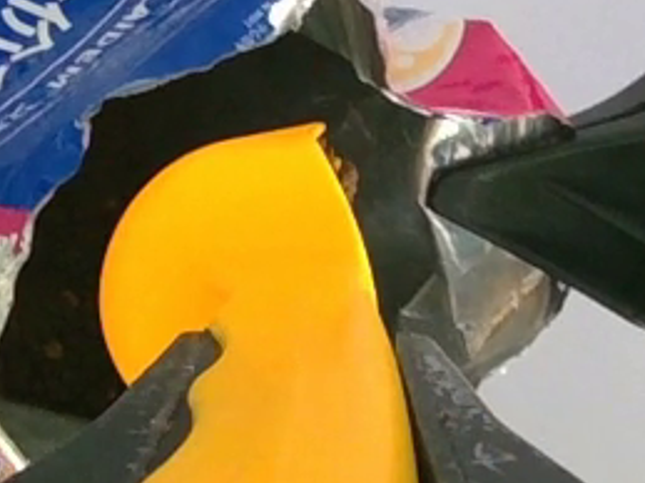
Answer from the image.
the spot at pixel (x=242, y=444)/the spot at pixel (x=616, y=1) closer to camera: the spot at pixel (x=242, y=444)
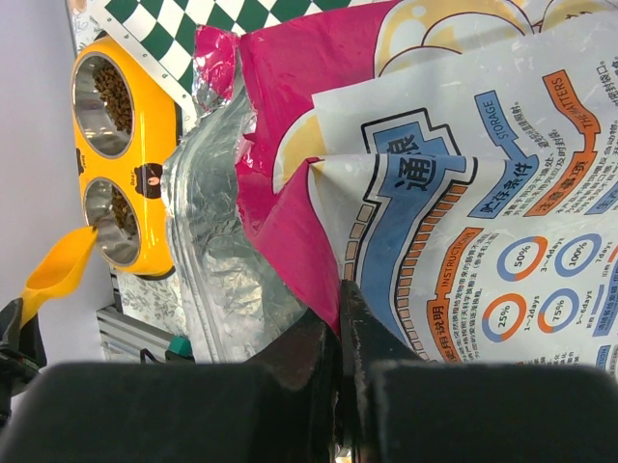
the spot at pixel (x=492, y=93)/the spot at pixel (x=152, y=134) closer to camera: the spot at pixel (x=492, y=93)
